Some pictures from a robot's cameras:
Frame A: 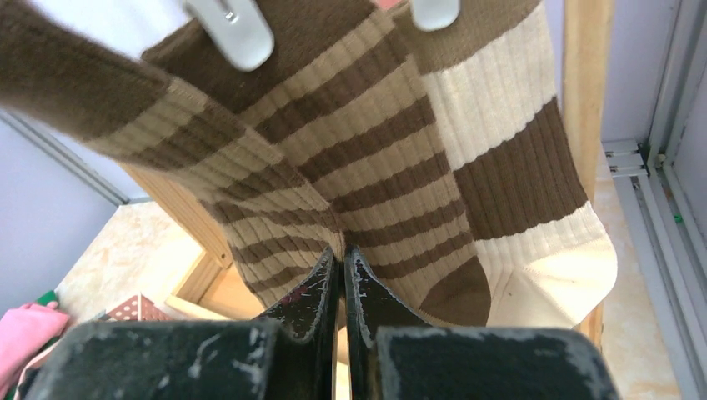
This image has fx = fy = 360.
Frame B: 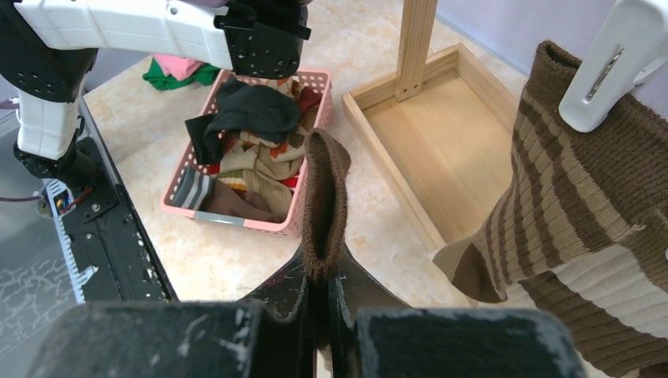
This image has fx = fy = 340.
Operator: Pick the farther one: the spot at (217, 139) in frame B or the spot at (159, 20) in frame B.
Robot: The spot at (217, 139) in frame B.
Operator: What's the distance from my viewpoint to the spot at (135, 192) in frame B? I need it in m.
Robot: About 0.631 m.
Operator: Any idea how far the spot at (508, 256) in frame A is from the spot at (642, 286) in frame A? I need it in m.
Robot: About 0.297 m.
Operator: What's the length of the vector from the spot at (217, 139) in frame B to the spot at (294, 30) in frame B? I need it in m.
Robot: About 0.304 m.
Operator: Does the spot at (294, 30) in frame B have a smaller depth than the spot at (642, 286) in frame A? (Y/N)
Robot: Y.
